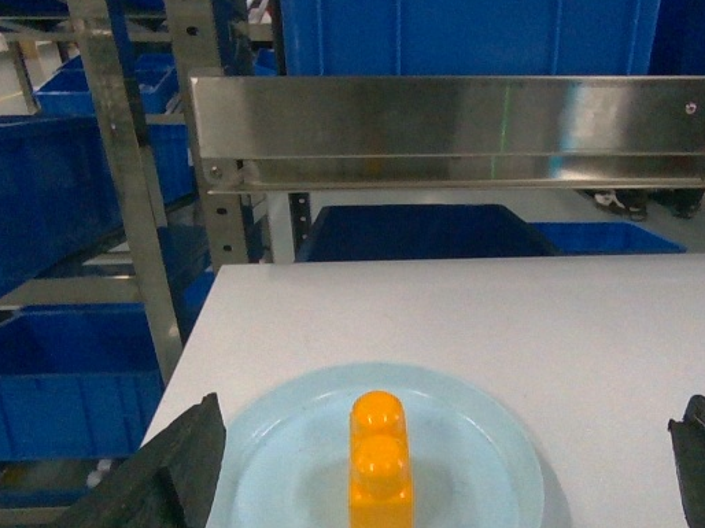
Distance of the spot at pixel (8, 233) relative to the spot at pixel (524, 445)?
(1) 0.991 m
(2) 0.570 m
2
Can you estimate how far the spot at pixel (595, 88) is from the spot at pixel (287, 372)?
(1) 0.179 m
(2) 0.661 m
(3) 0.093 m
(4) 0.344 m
4
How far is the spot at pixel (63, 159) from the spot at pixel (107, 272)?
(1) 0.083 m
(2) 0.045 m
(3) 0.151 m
3
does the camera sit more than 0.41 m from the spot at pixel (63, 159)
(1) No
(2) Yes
2
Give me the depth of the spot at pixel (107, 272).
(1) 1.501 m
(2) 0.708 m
2
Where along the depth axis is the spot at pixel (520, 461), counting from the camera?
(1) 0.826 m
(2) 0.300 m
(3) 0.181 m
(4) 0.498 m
2
